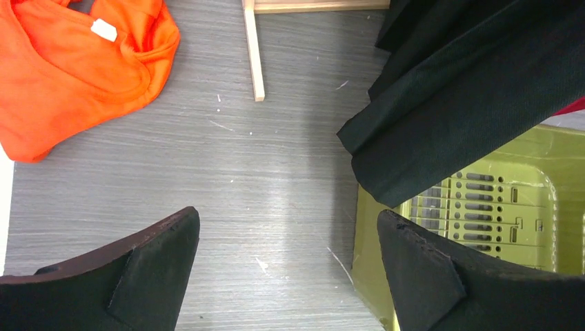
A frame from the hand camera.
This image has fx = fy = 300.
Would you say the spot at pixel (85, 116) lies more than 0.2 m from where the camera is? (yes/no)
yes

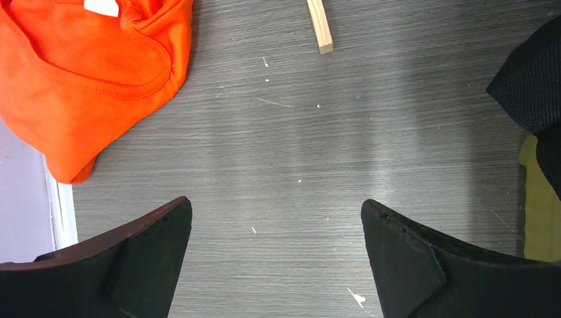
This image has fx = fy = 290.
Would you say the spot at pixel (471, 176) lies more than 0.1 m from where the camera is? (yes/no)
yes

